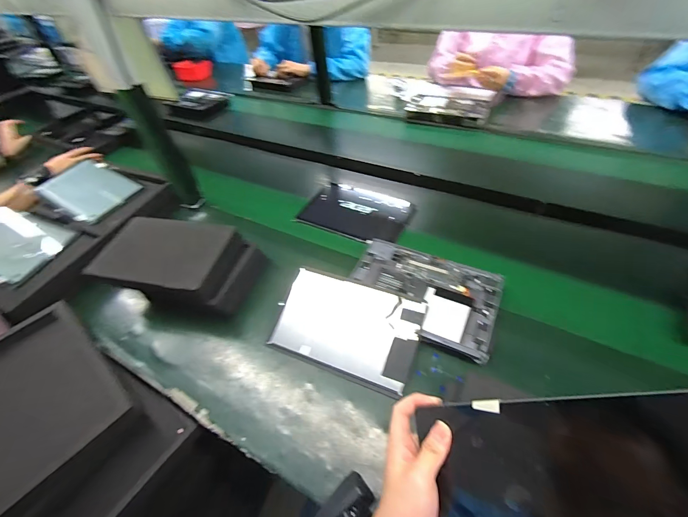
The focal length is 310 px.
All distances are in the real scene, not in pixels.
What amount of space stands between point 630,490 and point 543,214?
52.7cm

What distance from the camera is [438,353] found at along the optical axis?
0.503 m

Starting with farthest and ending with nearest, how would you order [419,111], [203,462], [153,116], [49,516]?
[419,111], [203,462], [153,116], [49,516]

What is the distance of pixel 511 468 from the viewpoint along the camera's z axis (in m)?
0.533

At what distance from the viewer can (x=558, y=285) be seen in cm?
56.8

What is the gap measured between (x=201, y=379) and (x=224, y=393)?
0.193 ft

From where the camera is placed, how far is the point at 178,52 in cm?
157.3

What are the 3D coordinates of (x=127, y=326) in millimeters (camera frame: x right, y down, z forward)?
(-428, 134, 620)

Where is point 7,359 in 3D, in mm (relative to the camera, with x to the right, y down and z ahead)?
(-598, 179, 558)

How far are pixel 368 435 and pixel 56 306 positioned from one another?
62.1cm

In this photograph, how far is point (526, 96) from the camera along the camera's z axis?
114.9cm

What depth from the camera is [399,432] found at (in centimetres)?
33.2

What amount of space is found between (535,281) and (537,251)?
0.227 metres

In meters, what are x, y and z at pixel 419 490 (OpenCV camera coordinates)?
(0.067, 0.206, 0.279)

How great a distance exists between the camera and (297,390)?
0.508 meters

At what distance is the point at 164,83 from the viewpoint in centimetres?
103.4

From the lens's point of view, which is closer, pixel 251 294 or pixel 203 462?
pixel 251 294

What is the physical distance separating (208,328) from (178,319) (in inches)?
2.90

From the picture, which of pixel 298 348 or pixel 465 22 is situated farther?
pixel 298 348

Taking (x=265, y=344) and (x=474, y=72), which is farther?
(x=474, y=72)

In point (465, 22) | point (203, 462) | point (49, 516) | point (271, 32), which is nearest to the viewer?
point (465, 22)

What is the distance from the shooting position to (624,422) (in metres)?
0.482

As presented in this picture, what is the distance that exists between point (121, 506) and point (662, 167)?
151.5cm
